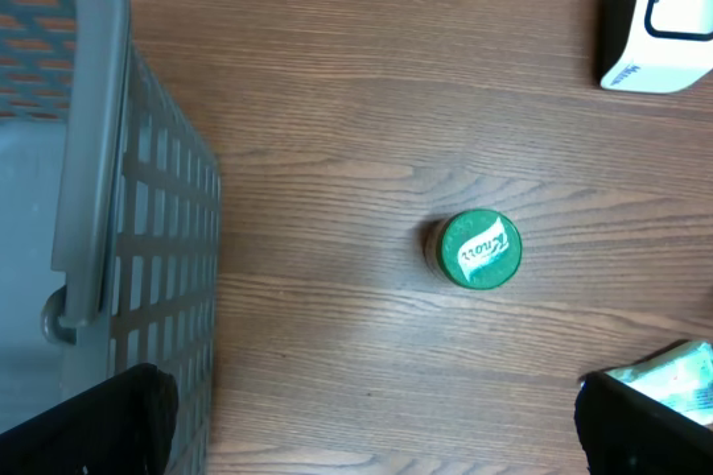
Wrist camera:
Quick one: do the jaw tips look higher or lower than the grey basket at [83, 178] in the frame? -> lower
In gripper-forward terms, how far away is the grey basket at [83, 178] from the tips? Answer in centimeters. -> 7.1 cm
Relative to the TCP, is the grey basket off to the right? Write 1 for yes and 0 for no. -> 0
